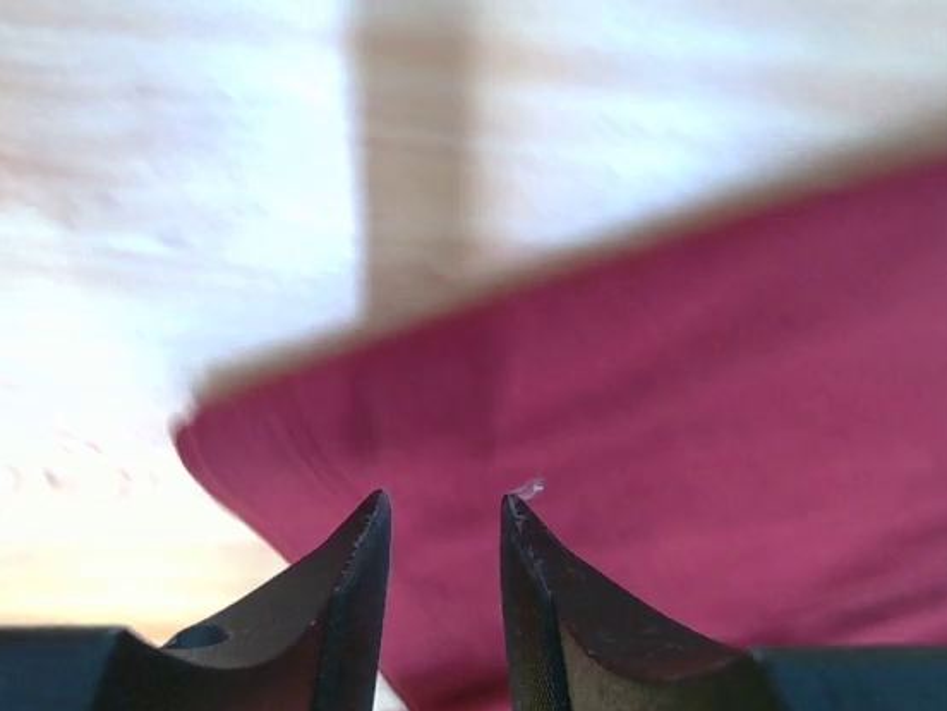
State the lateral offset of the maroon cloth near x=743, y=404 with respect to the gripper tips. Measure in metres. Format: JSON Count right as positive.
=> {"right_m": 0.071}
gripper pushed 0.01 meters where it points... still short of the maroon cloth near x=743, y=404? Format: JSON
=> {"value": true}
